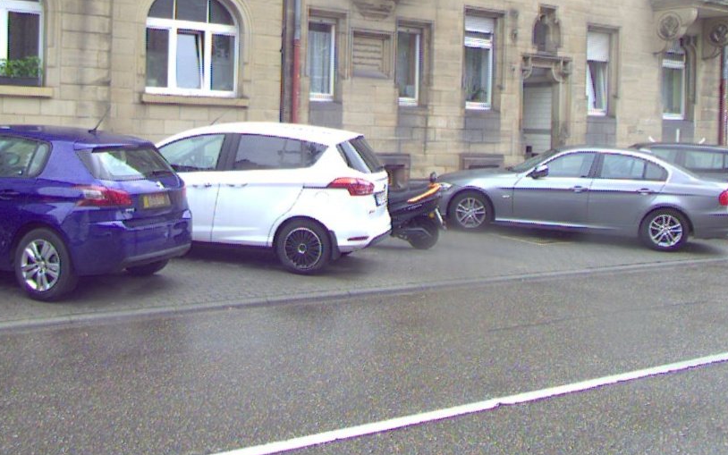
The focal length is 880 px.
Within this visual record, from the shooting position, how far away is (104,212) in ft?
24.5

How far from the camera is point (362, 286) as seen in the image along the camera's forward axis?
9.31 m

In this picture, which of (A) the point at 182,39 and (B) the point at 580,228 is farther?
(A) the point at 182,39

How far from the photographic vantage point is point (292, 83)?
1656cm

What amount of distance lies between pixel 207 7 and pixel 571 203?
733cm

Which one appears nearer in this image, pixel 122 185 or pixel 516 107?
pixel 122 185

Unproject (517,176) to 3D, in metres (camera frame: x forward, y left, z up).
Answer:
(14.01, -2.29, 0.77)

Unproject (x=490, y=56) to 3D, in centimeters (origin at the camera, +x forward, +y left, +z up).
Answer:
(2040, -281, 375)

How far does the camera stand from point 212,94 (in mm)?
15450

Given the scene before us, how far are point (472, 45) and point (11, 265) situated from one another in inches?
597

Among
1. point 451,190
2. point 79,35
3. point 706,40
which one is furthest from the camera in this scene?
point 706,40

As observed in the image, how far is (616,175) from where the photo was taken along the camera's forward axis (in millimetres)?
13774

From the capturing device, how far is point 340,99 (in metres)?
17.5

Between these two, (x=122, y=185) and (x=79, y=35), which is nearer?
(x=122, y=185)

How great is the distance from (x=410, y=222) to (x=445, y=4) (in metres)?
8.53

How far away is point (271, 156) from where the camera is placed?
32.0 ft

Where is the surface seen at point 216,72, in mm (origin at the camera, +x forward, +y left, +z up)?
(16309, 2778, 2808)

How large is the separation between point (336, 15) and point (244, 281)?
9625 millimetres

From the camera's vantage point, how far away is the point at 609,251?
1267cm

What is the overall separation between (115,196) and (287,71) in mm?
9317

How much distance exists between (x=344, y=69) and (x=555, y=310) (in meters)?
6.46

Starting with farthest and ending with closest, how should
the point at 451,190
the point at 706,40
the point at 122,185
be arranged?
the point at 706,40, the point at 451,190, the point at 122,185

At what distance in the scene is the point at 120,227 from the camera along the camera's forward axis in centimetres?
759
